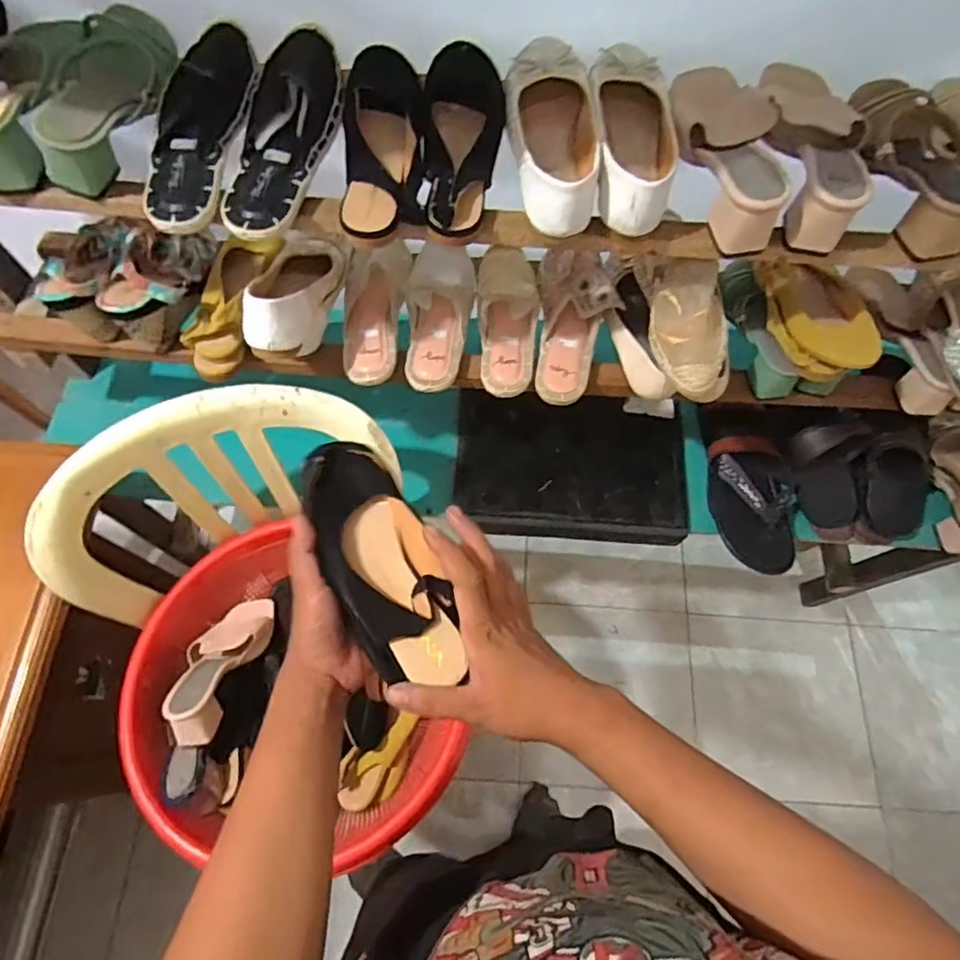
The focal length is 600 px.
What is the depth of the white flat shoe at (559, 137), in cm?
59.6
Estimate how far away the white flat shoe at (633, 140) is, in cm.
59.1
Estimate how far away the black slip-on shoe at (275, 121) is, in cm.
57.4
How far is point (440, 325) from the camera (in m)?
0.756
